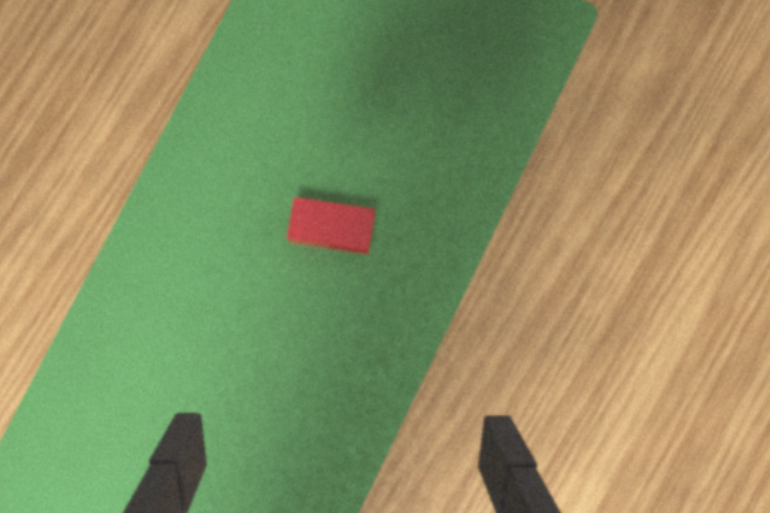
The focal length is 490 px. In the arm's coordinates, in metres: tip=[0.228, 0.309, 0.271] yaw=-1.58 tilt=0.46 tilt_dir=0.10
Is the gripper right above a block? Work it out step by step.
Block: pixel (331, 226)
Spot straight below the gripper: (359, 387)
Gap right in the image ≈ -0.021 m
Gap up in the image ≈ 0.120 m
Image right, in the arm's axes = (cos(yaw), sin(yaw)) = (cos(-1.58), sin(-1.58)) = (-0.009, -1.000)
Image up, in the arm's axes = (-sin(yaw), cos(yaw)) = (1.000, -0.009)
Move = gap right × image right + gap up × image up = -0.021 × (-0.009, -1.000) + 0.120 × (1.000, -0.009) = (0.120, 0.020) m
New position = tip + move = (0.228, 0.309) + (0.120, 0.020) = (0.348, 0.329) m
Distance to move = √(0.120² + 0.020²) = 0.122 m
Lined up (within 0.02 m)? 0.122 ≥ 0.02, so no
